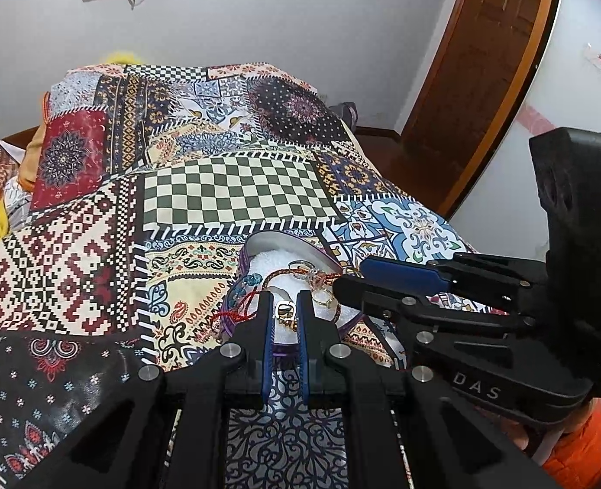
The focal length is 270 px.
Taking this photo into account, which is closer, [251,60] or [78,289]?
[78,289]

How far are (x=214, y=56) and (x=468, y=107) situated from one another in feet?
5.371

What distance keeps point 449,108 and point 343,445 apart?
206.9 centimetres

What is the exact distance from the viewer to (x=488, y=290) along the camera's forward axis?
0.128 m

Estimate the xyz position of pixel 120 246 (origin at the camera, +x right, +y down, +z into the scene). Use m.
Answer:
(-0.153, 0.003, 0.190)

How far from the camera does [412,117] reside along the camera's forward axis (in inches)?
73.01

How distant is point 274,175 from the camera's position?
0.295 meters

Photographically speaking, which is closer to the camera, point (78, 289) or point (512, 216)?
point (78, 289)

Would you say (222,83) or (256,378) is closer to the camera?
(256,378)

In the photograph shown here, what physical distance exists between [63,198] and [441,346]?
533 millimetres

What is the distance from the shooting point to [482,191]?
3.316 feet

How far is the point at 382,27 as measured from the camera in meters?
1.252

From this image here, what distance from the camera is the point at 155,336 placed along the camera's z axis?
15.5cm

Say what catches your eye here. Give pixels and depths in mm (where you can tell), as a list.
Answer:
- patchwork quilt (239,196): 264 mm
- wooden door (477,61): 1193 mm
- orange sleeve (576,460)
- dark stone (285,311): 169 mm

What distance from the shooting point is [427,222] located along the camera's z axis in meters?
0.333

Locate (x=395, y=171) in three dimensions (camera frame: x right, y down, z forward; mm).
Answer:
(696, -520, 1792)

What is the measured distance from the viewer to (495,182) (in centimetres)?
93.6

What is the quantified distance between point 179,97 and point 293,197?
40.1 centimetres
